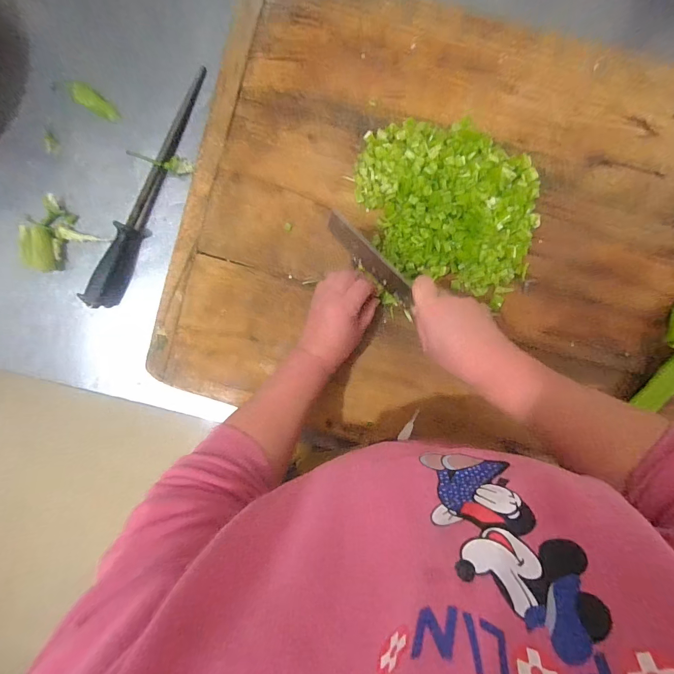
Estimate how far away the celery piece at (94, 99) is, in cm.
53.3
